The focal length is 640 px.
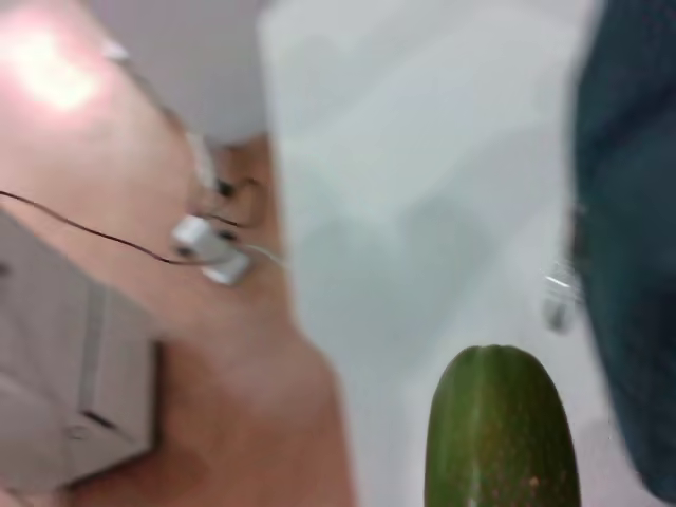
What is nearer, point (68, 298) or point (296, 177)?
point (296, 177)

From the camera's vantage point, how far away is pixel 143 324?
3.823 feet

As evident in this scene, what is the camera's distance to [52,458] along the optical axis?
0.960 m

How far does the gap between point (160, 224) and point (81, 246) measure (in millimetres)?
212

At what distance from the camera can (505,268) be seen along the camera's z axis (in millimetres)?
318

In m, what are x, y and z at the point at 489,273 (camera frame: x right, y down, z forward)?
(0.073, 0.009, 0.322)

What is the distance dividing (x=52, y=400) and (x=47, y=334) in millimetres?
93

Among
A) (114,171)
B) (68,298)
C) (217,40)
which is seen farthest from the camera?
(114,171)

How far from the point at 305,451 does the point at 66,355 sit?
0.375 meters

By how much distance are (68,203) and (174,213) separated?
0.330 metres

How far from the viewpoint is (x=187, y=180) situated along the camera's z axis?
55.66 inches

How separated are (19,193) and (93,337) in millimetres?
796

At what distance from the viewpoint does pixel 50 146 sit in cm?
169.4

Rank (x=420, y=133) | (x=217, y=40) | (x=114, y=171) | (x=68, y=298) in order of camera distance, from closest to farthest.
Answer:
(x=420, y=133), (x=68, y=298), (x=217, y=40), (x=114, y=171)

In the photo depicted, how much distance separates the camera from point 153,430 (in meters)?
1.084

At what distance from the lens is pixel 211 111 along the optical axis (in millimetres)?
1337

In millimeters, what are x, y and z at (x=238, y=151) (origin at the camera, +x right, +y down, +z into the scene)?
(-238, -233, 1427)

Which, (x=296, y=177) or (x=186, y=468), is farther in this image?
(x=186, y=468)

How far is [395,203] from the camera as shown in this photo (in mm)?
382

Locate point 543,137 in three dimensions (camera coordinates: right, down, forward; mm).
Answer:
(110, -65, 356)

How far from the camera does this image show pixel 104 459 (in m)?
1.004

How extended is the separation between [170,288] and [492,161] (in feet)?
3.287

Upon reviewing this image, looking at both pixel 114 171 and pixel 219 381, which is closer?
pixel 219 381
